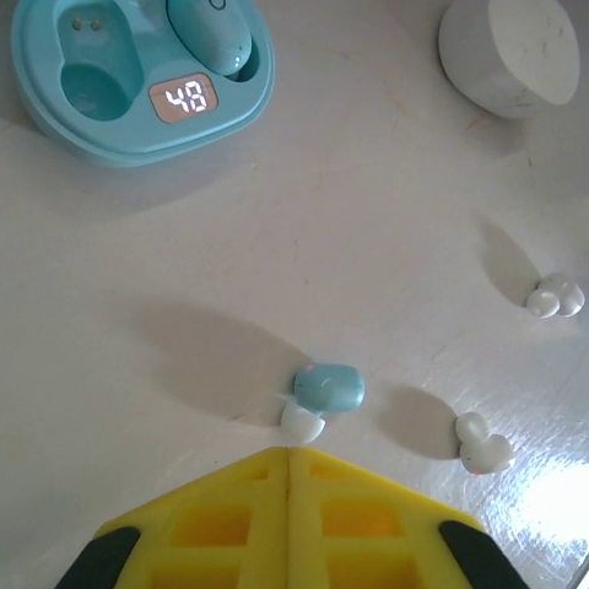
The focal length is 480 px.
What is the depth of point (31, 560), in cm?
10.5
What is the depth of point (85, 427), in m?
0.111
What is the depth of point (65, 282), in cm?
10.9
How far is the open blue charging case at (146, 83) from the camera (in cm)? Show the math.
Real size ≈ 5.7 cm
Edges: (17, 83), (274, 83)
Apparent size = 274 − 17 = 257 px
Distance from the camera = focal length × real size ÷ apparent size = 480 × 5.7 ÷ 257 = 10.6 cm
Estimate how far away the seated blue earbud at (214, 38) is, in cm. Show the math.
Real size ≈ 1.6 cm
Edges: (179, 38), (250, 38)
Apparent size = 250 − 179 = 71 px
Distance from the camera = focal length × real size ÷ apparent size = 480 × 1.6 ÷ 71 = 10.8 cm
